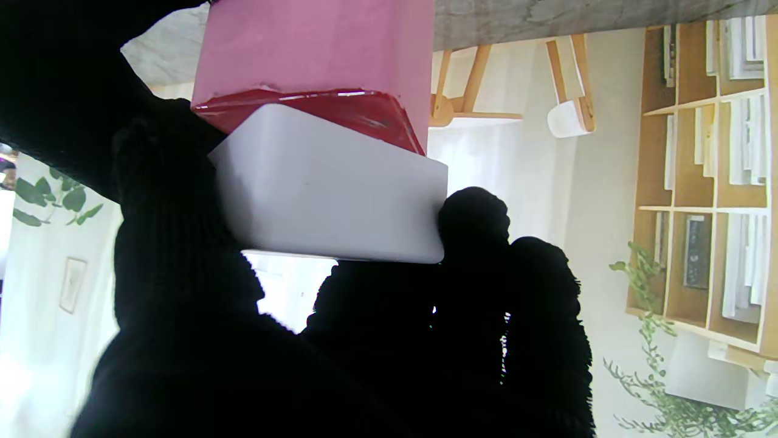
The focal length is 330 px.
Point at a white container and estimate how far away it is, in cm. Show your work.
Pixel: (330, 193)
Edges: (321, 255), (334, 123)
Apparent size = sqrt((334 - 321)^2 + (255 - 123)^2) = 133 px
True size: about 3.4 cm
Distance from the camera = focal length * true size / apparent size = 330 * 3.4 / 133 = 8.4 cm
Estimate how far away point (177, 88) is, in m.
0.76
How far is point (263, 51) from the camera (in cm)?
9.1
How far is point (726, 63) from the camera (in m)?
0.35
